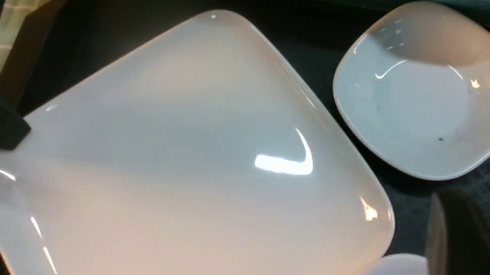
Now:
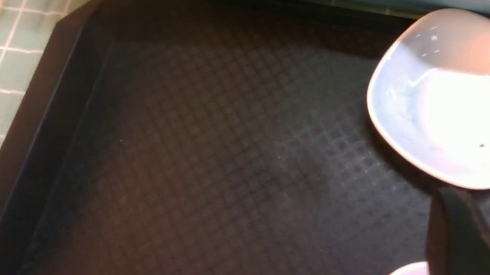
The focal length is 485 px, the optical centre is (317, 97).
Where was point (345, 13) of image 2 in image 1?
[321, 6]
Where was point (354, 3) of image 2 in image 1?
out of view
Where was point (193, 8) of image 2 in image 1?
[167, 2]
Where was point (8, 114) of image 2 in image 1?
out of view
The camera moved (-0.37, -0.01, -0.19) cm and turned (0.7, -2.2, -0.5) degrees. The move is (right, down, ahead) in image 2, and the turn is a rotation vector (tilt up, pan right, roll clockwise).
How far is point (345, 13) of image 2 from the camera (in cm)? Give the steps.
Match in image 1: (321, 6)
Lens distortion: small
With the camera's turn undone = (321, 6) rotated by (-0.7, 2.2, 0.5) degrees = (340, 12)
Shift in x = 340 - 345 = -5 px, too small to triangulate
Depth by eye ≈ 40.6 cm
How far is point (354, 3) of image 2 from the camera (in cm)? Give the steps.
Match in image 1: out of view, so can't triangulate
Depth by eye ≈ 41.1 cm
